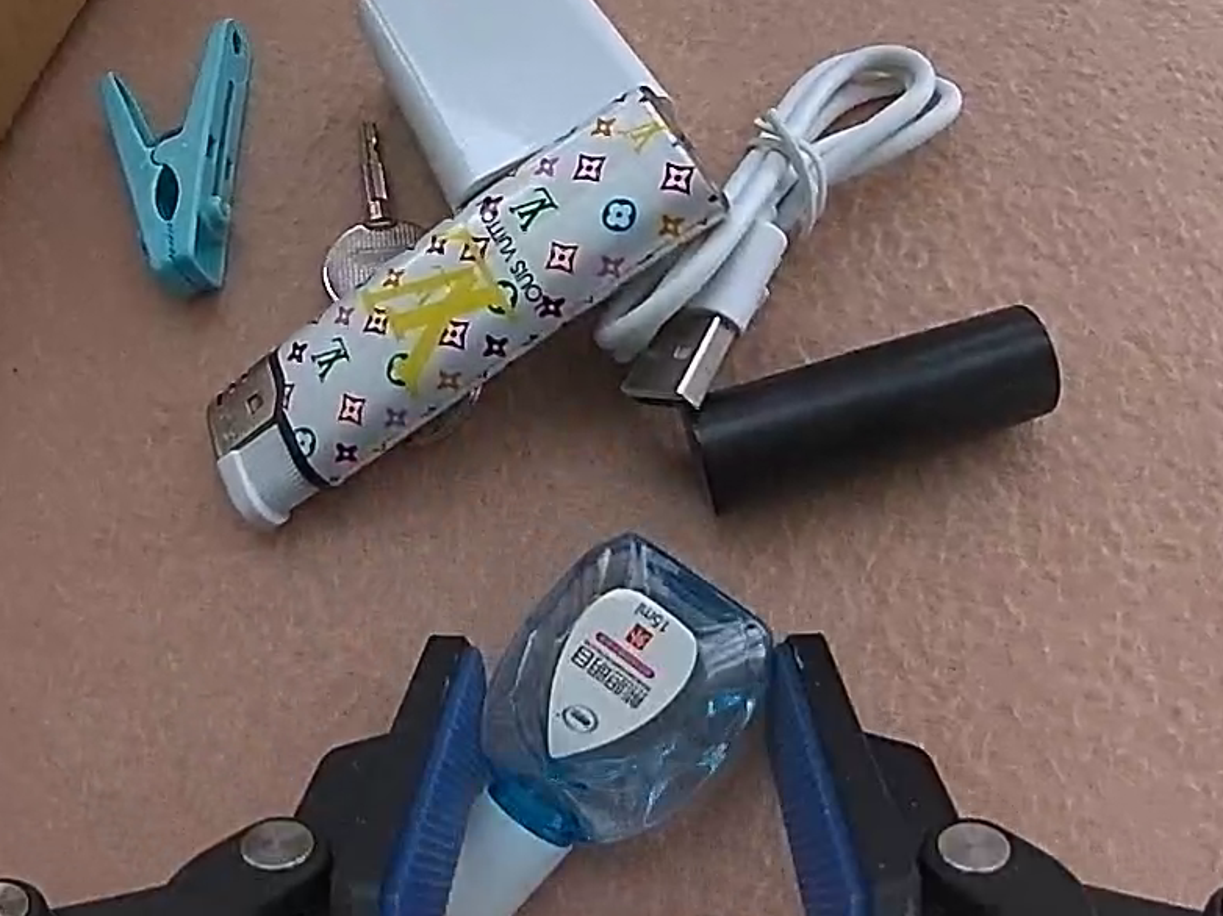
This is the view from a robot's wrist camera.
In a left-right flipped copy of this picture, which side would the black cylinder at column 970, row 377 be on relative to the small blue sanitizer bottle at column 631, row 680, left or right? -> left
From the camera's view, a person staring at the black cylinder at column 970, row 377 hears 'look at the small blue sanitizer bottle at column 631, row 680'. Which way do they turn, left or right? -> left
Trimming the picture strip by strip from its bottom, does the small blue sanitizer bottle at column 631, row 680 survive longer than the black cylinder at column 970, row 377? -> no
